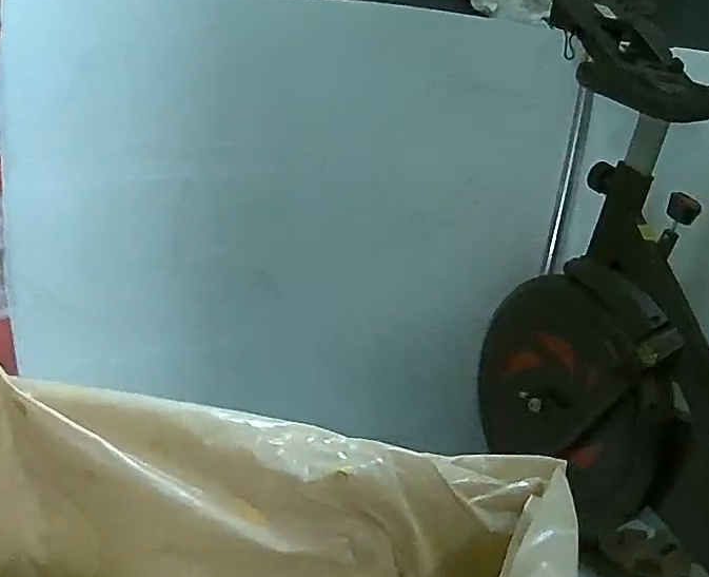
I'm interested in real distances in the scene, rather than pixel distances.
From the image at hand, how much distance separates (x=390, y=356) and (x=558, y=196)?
0.503 metres

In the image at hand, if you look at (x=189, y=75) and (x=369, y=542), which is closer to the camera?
(x=369, y=542)

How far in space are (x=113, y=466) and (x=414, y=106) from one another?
1.172m

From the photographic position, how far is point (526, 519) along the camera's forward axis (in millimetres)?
268

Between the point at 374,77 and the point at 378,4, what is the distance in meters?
0.134

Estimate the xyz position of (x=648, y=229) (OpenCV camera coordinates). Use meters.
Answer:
(0.468, -0.106, 1.200)

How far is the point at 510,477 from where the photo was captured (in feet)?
0.977

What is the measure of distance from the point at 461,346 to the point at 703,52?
30.55 inches

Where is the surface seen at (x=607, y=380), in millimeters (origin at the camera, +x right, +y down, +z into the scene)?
(413, 140, 1233)

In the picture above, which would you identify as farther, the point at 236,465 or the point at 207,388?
the point at 207,388

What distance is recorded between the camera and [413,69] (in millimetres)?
1401

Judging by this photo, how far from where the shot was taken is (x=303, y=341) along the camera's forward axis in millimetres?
1416

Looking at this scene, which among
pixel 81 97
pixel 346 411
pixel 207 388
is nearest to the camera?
pixel 81 97

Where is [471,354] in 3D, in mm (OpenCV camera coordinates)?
(242, 134, 1615)

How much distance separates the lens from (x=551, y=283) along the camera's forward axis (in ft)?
4.474

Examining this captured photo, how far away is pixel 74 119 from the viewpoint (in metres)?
1.107

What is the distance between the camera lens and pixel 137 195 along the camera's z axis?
1.190 meters

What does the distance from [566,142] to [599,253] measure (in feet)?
1.393

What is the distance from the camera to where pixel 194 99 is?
3.959 feet

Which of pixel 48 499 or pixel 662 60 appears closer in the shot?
pixel 48 499

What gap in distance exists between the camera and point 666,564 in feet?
4.245

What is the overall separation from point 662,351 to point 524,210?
531 mm

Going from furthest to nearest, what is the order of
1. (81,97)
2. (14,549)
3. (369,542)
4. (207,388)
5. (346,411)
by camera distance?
(346,411)
(207,388)
(81,97)
(14,549)
(369,542)
